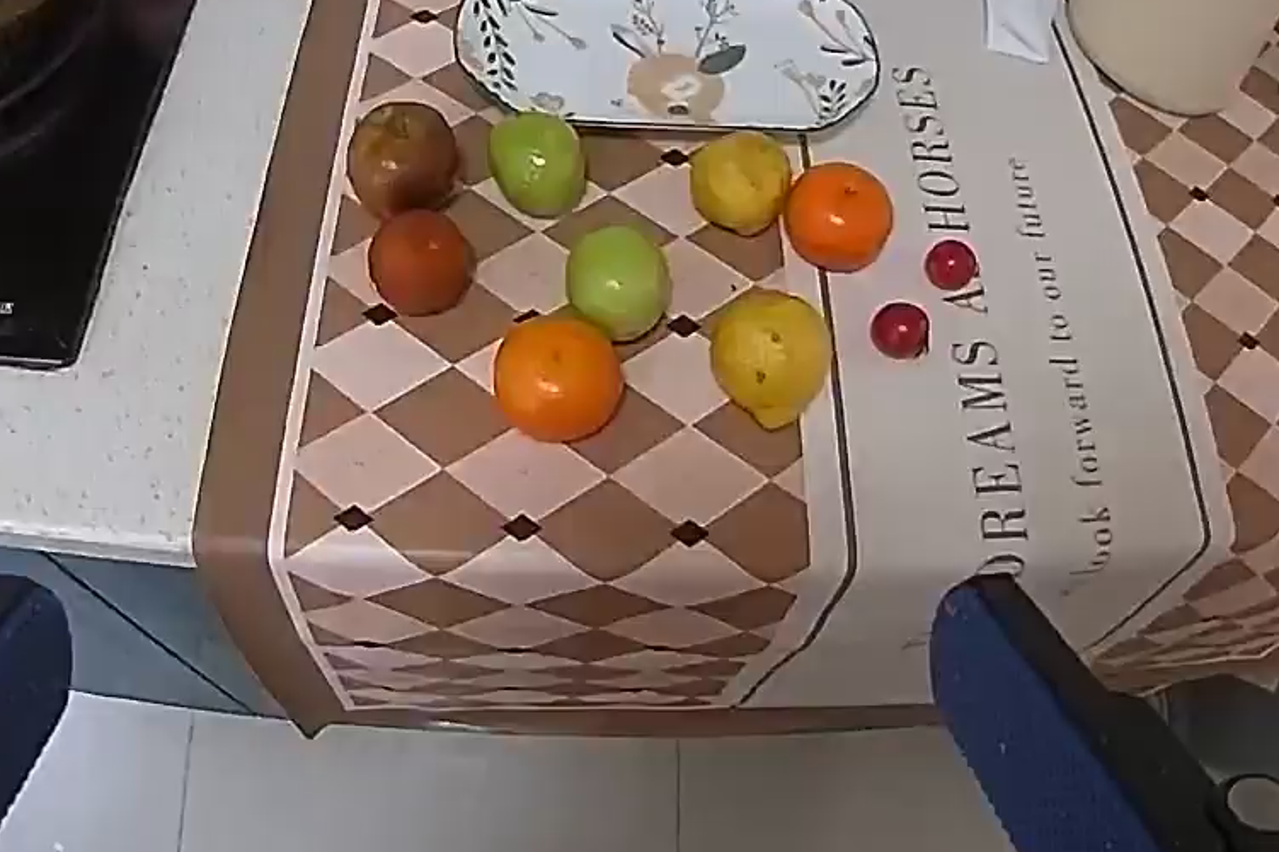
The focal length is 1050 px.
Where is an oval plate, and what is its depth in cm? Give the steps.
Location: (666, 43)
Endpoints: (455, 32), (877, 55)
Apparent size = sqrt((877 - 455)^2 + (55 - 32)^2) = 423 px
Real size: about 28.3 cm
Distance = focal length * real size / apparent size = 1050 * 28.3 / 423 = 70.2 cm
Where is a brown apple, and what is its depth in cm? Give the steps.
Location: (402, 157)
Endpoints: (348, 159), (460, 159)
Apparent size = 460 - 348 = 112 px
Real size: about 6.3 cm
Distance = focal length * real size / apparent size = 1050 * 6.3 / 112 = 59.1 cm
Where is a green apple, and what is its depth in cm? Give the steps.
Location: (539, 162)
Endpoints: (536, 113), (536, 218)
Apparent size = 218 - 113 = 105 px
Real size: about 6.0 cm
Distance = focal length * real size / apparent size = 1050 * 6.0 / 105 = 60.0 cm
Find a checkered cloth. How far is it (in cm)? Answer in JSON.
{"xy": [578, 549], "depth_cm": 50.3}
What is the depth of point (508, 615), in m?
0.536
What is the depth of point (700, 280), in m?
0.590
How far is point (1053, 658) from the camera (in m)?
0.090
